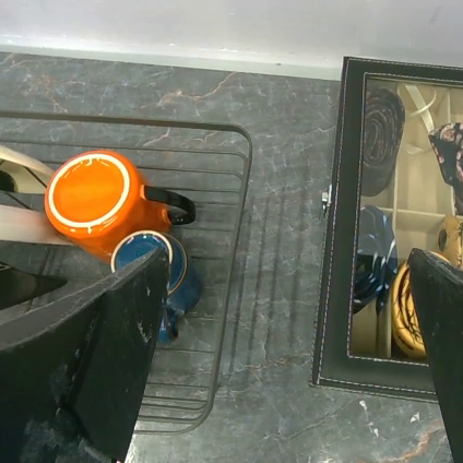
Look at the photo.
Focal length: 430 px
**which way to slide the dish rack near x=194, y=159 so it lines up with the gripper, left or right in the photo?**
right

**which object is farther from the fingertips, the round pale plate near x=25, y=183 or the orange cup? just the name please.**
round pale plate

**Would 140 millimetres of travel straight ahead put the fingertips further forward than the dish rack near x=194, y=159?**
No.

